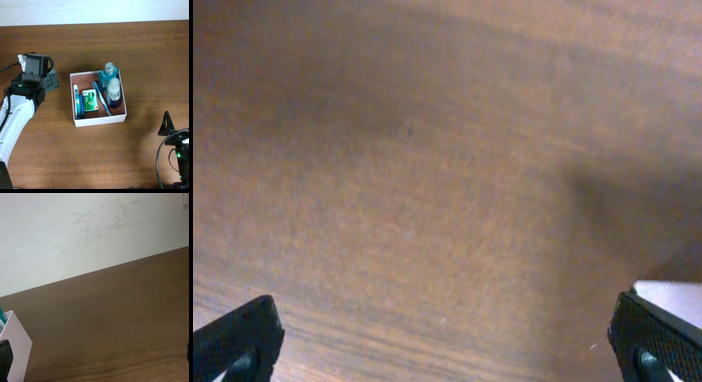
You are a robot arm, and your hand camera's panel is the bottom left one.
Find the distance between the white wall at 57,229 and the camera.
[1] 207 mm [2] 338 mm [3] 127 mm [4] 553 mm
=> 4
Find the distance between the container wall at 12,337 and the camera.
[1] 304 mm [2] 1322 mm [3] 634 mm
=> 1
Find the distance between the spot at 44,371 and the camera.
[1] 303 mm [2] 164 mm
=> 1
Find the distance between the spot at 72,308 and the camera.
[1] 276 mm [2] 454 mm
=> 2
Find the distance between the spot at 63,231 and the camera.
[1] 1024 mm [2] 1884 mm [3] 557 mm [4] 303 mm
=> 3
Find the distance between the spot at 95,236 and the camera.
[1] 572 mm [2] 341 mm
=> 1
